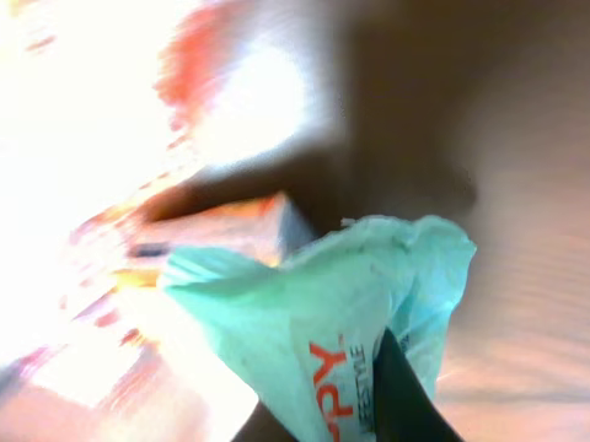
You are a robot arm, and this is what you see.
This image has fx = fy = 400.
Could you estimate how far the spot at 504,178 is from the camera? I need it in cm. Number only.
10.7
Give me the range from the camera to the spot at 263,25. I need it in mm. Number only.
98
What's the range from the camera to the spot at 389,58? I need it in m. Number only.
0.096
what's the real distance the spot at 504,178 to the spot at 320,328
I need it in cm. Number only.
7.4
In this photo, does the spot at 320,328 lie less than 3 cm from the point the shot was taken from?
no
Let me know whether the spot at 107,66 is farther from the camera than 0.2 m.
no
